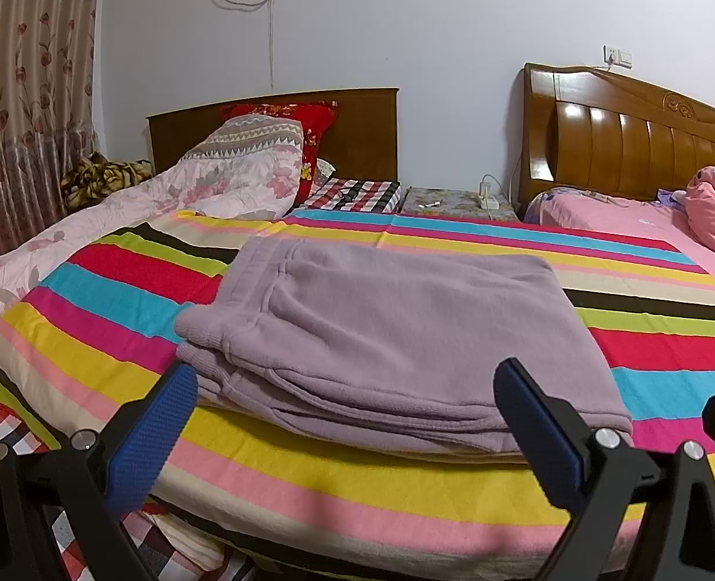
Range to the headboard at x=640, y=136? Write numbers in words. one hundred fourteen centimetres
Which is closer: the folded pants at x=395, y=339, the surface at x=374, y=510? the surface at x=374, y=510
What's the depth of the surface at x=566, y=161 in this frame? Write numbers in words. one hundred twenty-eight centimetres
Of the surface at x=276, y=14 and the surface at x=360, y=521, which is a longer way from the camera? the surface at x=276, y=14
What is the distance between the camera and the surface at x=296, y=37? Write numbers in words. one hundred forty-four centimetres
